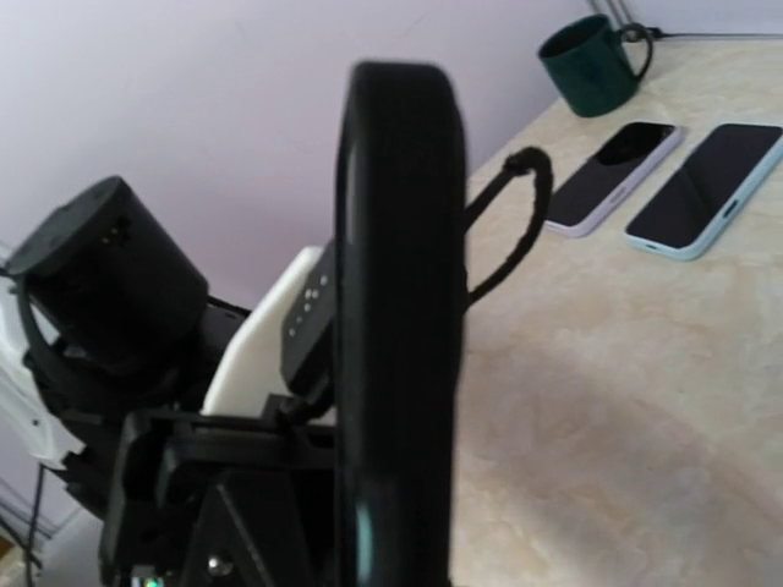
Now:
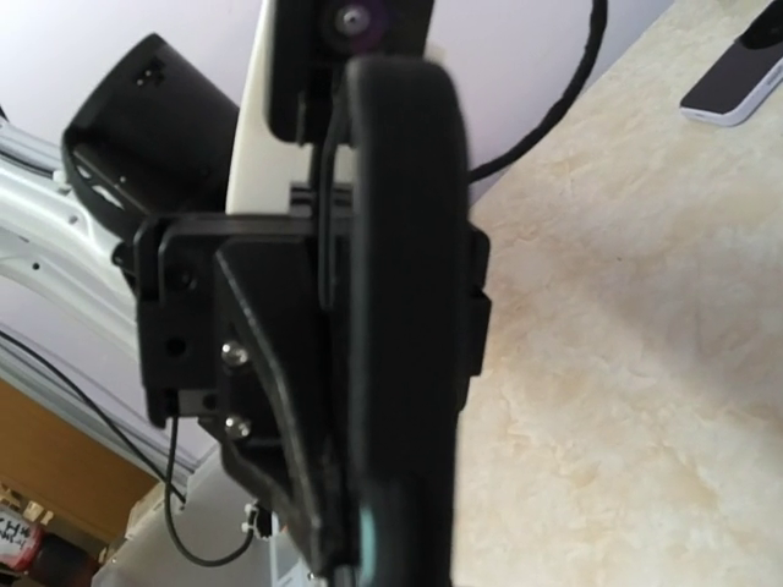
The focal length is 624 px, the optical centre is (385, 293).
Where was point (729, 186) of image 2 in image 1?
[571, 292]
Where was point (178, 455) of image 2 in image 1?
[38, 523]
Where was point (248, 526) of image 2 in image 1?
out of view
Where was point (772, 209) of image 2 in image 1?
[606, 315]
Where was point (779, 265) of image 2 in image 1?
[609, 365]
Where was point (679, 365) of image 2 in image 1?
[518, 450]
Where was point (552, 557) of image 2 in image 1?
out of view
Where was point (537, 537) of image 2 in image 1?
out of view
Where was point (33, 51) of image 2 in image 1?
out of view
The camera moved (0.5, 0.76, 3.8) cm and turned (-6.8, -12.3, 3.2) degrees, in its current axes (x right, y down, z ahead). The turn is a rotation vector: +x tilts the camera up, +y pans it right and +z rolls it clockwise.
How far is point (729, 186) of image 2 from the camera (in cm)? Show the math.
In image 1: (571, 292)
Lens distortion: too large to triangulate
Estimated depth: about 39.2 cm
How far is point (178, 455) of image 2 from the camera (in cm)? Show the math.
In image 1: (38, 523)
Lens distortion: too large to triangulate
Estimated depth: about 77.7 cm
